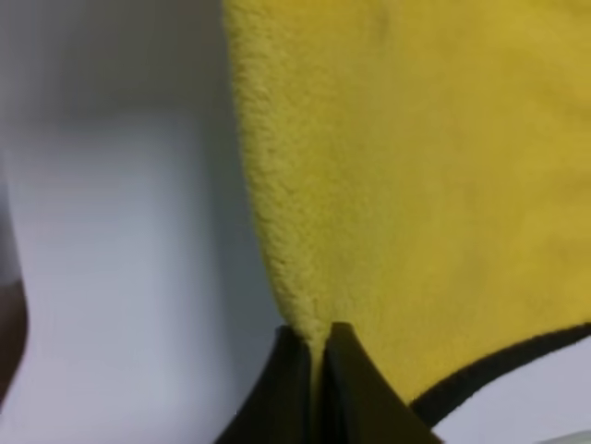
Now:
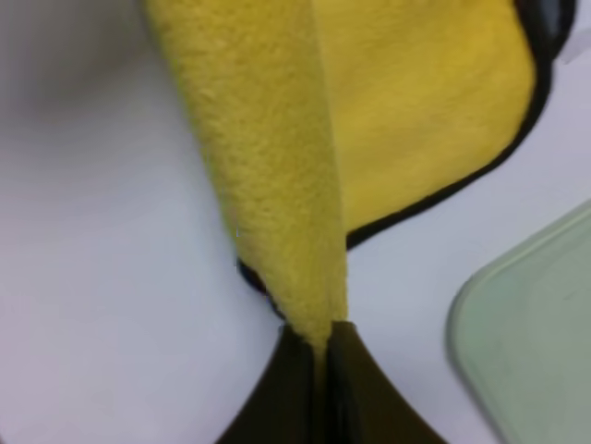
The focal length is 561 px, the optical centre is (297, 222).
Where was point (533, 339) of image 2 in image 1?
out of view
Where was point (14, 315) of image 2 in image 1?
[67, 331]
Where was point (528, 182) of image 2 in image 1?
[568, 375]
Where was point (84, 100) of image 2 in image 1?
[224, 162]
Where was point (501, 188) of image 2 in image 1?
[544, 371]
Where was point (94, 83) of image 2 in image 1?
[239, 152]
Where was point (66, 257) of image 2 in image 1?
[141, 293]
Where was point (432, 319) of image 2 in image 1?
out of view
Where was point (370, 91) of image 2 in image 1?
[470, 245]
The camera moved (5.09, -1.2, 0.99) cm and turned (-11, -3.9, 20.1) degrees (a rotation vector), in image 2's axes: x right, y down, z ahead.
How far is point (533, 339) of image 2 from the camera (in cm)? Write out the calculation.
In image 1: out of view, so can't triangulate
Depth by eye ~ 27.7 cm
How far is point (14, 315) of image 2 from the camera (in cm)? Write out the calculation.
In image 1: (67, 331)
Lens distortion: small
With the camera's turn undone = (67, 331) rotated by (11, 3.9, -20.1) degrees = (146, 285)
Disparity in x = 146 - 14 = 132 px
Pixels from centre = 146 - 297 = -151 px
Depth = (focal length * move right - pixels from centre * move ahead) / disparity = (561 * 5.09 - (-151) * 0.99) / 132 = (2855.49 - (-149.49)) / 132 = 3004.98 / 132 = 22.8 cm
